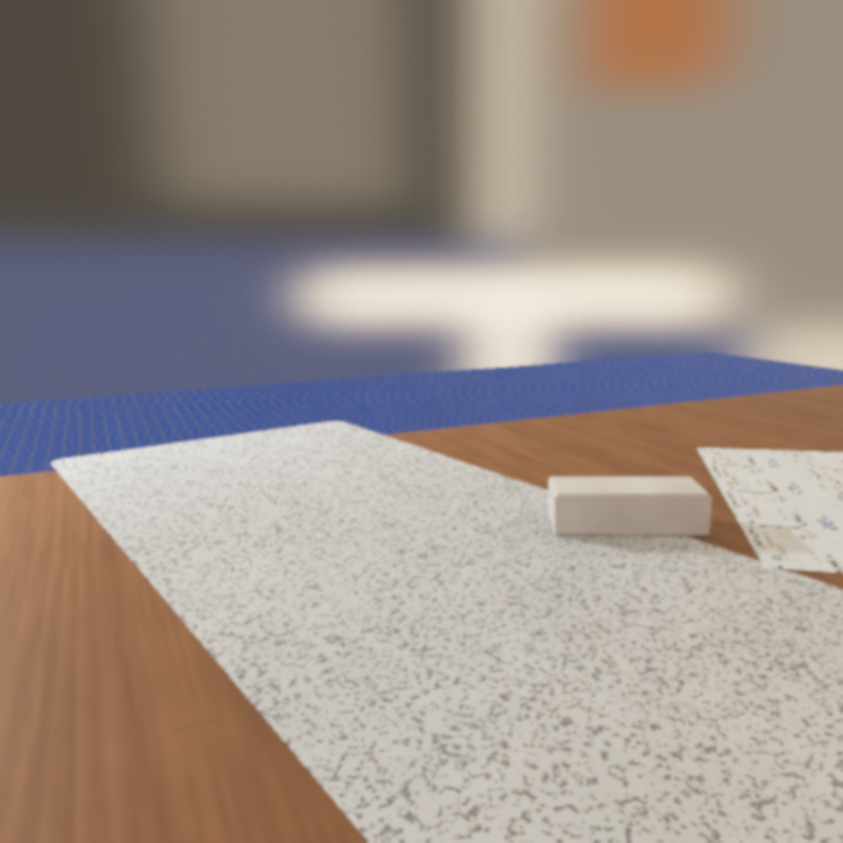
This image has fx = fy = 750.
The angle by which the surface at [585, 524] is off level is 89°.
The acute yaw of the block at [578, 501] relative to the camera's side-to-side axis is 4°.
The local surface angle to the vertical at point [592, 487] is 88°.
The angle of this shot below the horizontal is 12°.
